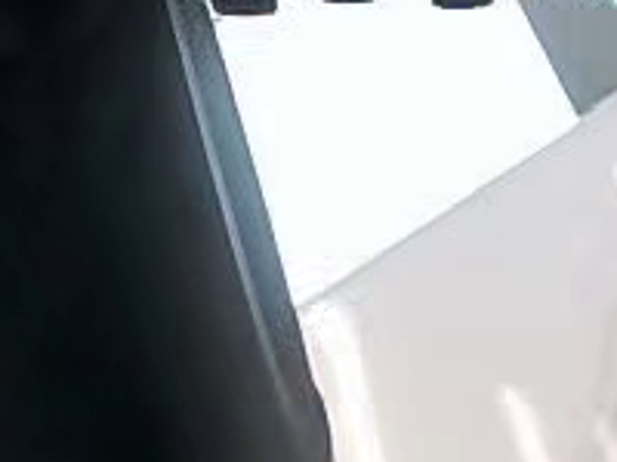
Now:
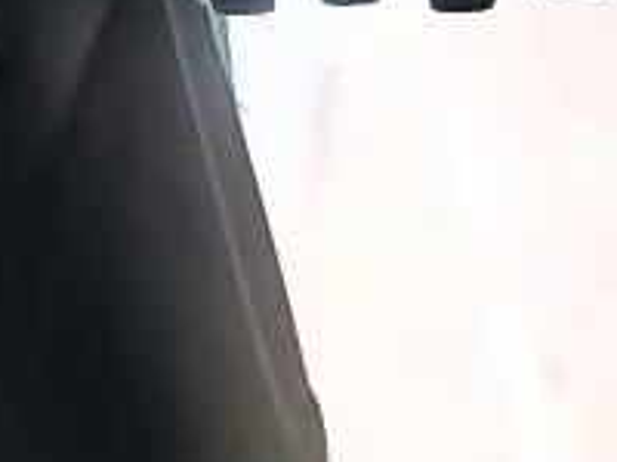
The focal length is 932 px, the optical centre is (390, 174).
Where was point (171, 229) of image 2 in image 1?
on the gripper
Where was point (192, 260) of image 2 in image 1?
on the gripper
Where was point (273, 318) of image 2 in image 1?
on the gripper
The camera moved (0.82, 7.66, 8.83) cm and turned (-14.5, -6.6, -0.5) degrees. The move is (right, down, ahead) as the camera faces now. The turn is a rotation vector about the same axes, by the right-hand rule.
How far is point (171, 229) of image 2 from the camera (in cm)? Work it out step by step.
In image 1: it moves with the camera, so can't triangulate
Depth by eye ≈ 6.0 cm
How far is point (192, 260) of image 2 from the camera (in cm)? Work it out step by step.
In image 1: it moves with the camera, so can't triangulate
Depth by eye ≈ 6.2 cm
